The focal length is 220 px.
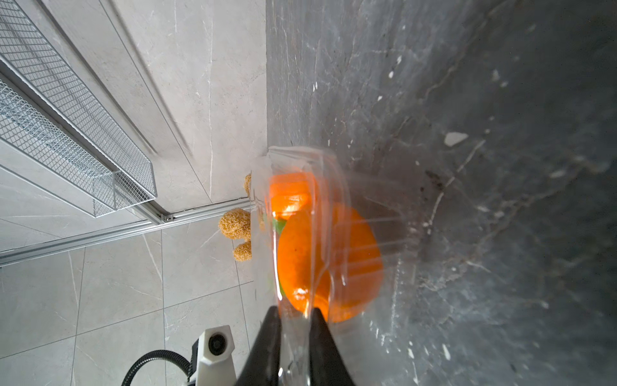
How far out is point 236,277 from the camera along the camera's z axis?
2.556 feet

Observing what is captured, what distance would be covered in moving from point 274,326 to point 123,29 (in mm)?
424

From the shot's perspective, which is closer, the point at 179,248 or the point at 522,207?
the point at 522,207

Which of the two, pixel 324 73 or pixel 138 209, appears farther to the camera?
pixel 138 209

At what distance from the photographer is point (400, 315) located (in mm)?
144

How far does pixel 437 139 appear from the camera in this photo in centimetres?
9.2

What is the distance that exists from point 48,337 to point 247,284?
605 mm

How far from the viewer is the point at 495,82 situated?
0.225ft

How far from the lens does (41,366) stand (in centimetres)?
63.0

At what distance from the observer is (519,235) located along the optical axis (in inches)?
2.77

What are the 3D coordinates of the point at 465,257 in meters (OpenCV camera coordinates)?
(0.071, 0.025, 0.090)

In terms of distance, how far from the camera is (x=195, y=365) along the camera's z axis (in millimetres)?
226

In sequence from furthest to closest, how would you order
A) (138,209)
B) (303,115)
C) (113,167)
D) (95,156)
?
(138,209) → (113,167) → (95,156) → (303,115)

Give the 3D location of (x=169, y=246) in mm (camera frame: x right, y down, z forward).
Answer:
(-471, 181, 798)

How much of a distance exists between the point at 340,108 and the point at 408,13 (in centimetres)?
7.5

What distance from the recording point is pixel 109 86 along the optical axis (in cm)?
37.1

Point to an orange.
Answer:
(300, 261)

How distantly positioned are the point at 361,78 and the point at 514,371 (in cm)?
14.5
